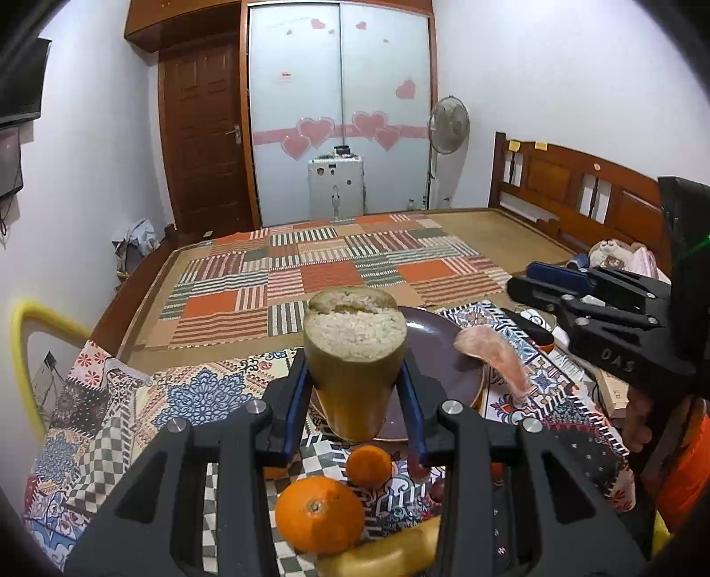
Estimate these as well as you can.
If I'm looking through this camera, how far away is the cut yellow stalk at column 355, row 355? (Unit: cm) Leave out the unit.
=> 8
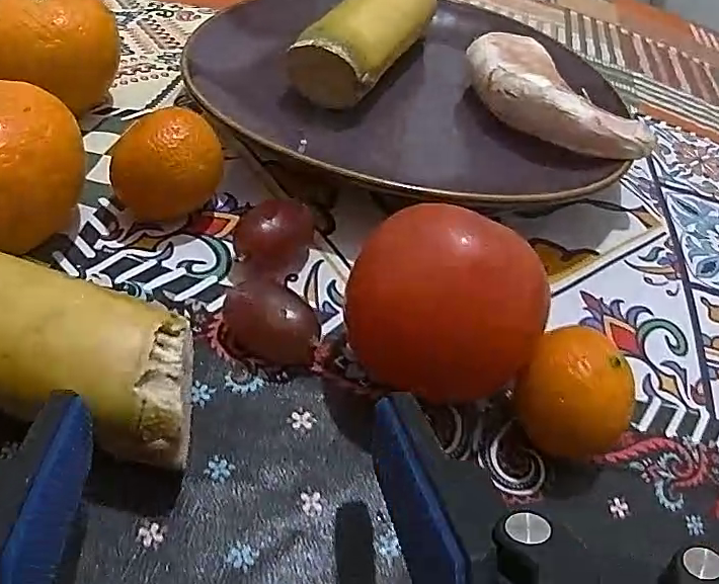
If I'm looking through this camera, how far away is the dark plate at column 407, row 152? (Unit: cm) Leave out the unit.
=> 23
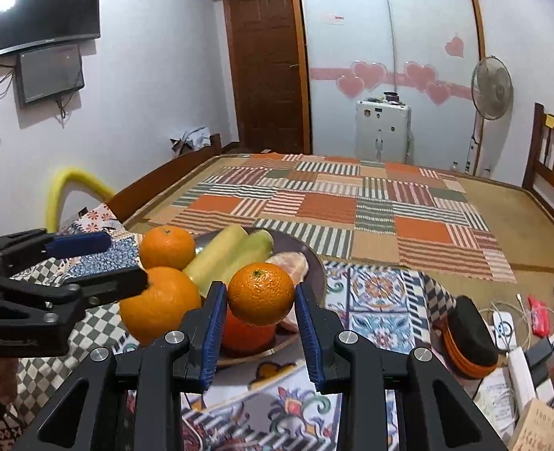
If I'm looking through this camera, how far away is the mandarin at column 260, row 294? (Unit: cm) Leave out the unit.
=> 11
